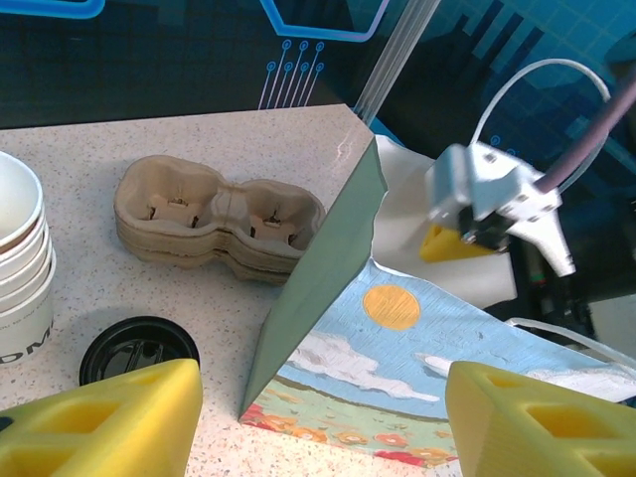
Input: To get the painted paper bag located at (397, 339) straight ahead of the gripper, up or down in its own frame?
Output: It's down.
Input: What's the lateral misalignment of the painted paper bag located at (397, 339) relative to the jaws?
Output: About 42 mm to the right, I think.
